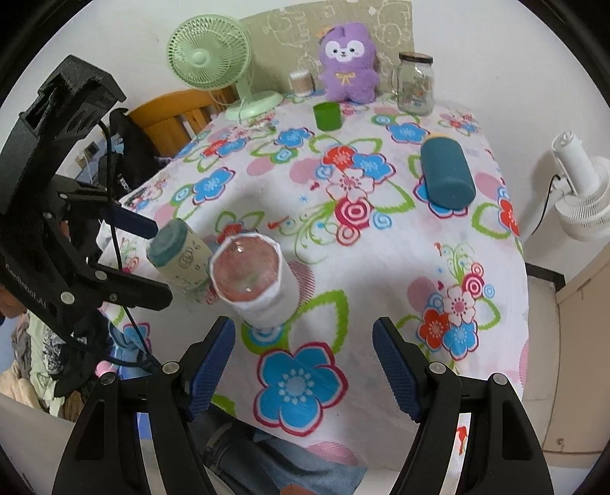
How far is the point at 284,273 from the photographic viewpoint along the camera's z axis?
0.606 ft

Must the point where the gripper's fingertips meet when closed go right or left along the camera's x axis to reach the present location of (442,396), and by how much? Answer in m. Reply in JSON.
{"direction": "right", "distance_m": 0.044}

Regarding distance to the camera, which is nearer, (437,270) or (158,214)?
(437,270)

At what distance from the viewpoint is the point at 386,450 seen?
14.4 centimetres

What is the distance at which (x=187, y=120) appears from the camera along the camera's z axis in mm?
725

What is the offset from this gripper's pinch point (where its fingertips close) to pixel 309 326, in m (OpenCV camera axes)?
(0.005, 0.028, 0.092)

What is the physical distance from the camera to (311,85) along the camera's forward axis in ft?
1.70

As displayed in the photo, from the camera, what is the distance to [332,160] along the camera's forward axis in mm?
348

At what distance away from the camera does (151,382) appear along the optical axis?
61mm

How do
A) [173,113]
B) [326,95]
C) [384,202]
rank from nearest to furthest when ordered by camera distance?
[384,202]
[326,95]
[173,113]

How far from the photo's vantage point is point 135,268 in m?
0.32

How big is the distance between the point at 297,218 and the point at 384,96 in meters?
0.46

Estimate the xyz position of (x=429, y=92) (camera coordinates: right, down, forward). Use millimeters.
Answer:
(261, -346, 339)

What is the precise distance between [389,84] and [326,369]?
0.65m

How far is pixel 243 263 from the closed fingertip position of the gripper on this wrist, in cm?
8.3

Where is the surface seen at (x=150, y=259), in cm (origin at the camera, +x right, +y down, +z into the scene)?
(-16.8, -0.1, 22.0)

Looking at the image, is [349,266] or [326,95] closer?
[349,266]

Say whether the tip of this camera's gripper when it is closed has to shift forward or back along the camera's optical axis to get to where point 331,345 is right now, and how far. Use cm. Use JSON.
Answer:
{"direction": "forward", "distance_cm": 7.8}

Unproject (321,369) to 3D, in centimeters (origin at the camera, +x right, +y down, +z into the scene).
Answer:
(1.6, 9.9, 19.7)

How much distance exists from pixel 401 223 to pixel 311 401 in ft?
0.71

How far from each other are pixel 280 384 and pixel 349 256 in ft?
0.49

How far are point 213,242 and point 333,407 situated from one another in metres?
0.25

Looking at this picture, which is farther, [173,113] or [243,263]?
[173,113]

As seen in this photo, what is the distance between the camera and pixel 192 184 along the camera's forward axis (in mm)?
400

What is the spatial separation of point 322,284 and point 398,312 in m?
0.08

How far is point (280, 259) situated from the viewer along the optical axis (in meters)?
0.18

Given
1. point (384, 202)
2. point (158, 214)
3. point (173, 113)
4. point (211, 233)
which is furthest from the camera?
point (173, 113)
